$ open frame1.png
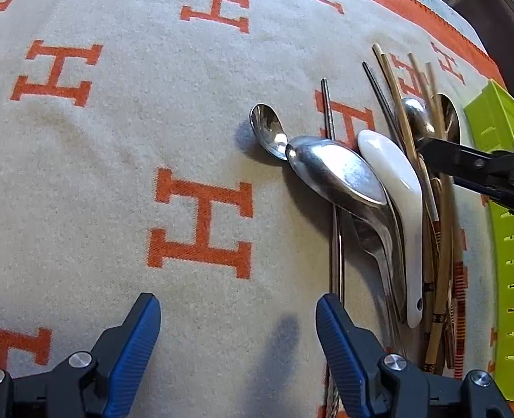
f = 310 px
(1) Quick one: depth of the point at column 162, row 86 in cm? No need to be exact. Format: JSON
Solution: {"answer_cm": 15}
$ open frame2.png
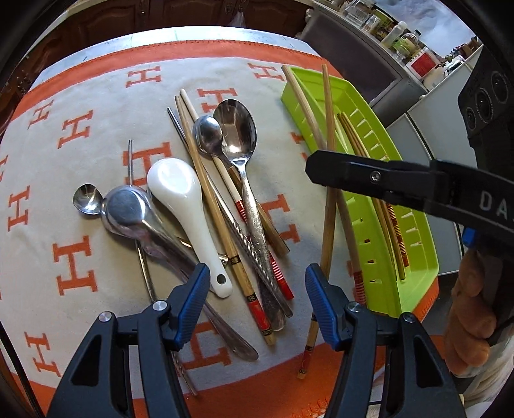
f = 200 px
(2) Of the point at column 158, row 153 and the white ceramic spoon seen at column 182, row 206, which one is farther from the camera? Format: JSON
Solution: {"answer": "point at column 158, row 153"}
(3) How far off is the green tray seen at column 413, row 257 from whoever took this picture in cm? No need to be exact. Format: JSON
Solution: {"answer_cm": 20}
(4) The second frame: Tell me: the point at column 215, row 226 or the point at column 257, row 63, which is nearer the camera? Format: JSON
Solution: {"answer": "point at column 215, row 226"}
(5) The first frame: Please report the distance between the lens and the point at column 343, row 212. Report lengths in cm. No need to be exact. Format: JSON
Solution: {"answer_cm": 16}
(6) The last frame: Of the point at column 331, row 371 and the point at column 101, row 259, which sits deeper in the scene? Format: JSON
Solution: {"answer": "point at column 331, row 371"}
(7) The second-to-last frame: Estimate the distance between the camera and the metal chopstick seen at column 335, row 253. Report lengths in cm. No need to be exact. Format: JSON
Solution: {"answer_cm": 15}
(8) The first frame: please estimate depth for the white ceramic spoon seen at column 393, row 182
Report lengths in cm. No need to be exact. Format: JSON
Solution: {"answer_cm": 16}
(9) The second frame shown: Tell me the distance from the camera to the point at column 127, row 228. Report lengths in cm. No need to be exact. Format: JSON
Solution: {"answer_cm": 11}
